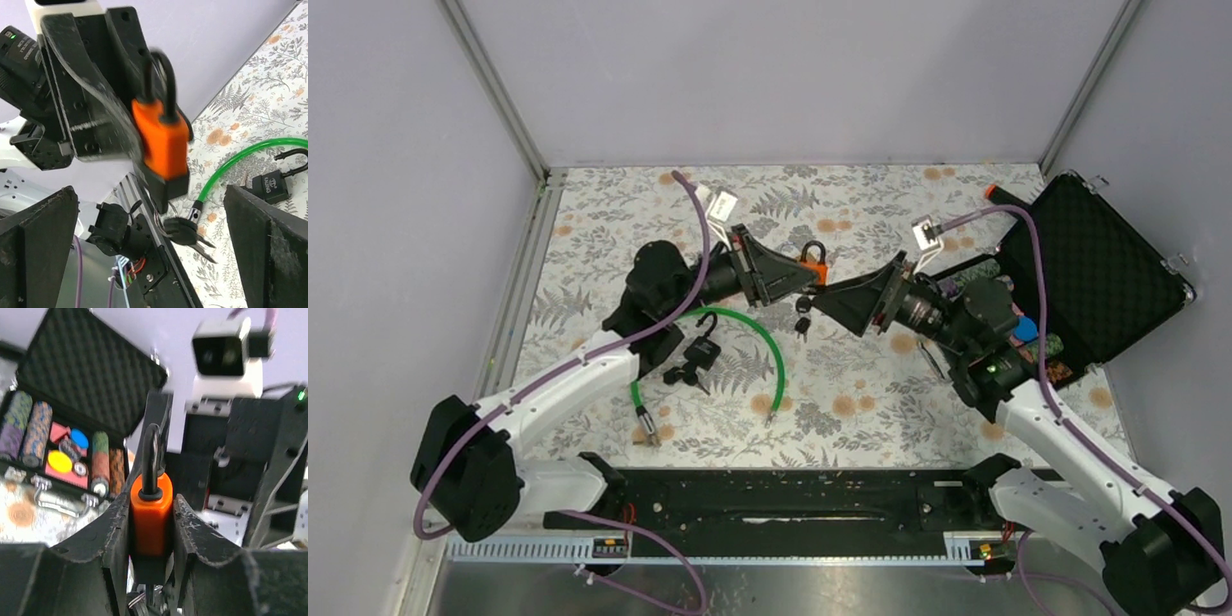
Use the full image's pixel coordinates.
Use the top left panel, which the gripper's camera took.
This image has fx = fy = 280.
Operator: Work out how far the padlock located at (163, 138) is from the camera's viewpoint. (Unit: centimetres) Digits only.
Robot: 12.5
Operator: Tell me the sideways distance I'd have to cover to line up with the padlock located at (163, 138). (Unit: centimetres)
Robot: 0.6 right
